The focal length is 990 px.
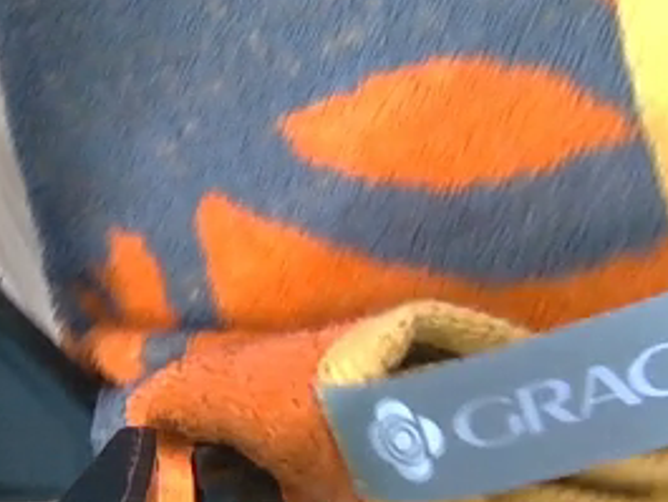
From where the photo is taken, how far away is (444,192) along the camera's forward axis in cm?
13.8

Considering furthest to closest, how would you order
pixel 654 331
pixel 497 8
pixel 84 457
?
pixel 84 457 > pixel 497 8 > pixel 654 331

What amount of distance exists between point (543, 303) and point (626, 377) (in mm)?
28

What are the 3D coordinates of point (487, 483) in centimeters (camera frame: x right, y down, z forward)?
(1.7, 2.7, 11.4)

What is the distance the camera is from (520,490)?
0.122m

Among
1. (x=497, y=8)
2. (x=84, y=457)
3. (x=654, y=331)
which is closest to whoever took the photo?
(x=654, y=331)

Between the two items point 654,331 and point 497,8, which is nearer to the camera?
point 654,331

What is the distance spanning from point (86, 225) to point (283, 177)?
1.88 inches

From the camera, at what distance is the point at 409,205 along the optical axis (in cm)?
14.2

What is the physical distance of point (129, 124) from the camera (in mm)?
176

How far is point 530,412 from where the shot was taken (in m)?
0.110

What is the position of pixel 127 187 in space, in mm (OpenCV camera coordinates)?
(-37, -11, 177)

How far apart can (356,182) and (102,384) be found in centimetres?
6.4

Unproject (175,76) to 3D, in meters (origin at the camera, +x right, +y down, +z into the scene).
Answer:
(-0.027, -0.030, 0.170)

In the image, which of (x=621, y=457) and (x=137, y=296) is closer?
(x=621, y=457)

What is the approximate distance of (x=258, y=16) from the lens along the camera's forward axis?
159mm

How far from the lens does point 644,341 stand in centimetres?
10.5

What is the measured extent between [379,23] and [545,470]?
6.8 cm

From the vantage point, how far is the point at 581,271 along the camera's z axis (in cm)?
12.9

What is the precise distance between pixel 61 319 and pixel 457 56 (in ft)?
0.310

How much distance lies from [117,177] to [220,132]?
26 mm

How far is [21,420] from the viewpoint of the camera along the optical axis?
0.547 feet
